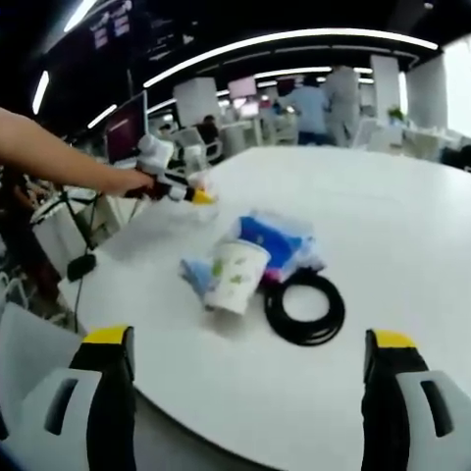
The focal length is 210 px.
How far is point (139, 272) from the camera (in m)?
0.37
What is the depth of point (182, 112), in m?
4.72
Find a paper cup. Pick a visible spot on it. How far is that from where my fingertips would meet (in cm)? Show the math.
Where the fingertips would meet: at (262, 324), depth ~ 12.8 cm
Paper cup: at (239, 265), depth ~ 23.6 cm
Forward = object depth - fingertip depth = 23.6 - 12.8 = 10.8 cm
Right of the fingertips ~ -1.7 cm
Down from the fingertips ~ -2.5 cm
Total distance = sqrt(forward**2 + right**2 + down**2) = sqrt(10.8**2 + (-1.7)**2 + (-2.5)**2) = 11.2 cm
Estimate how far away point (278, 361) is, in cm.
20.0
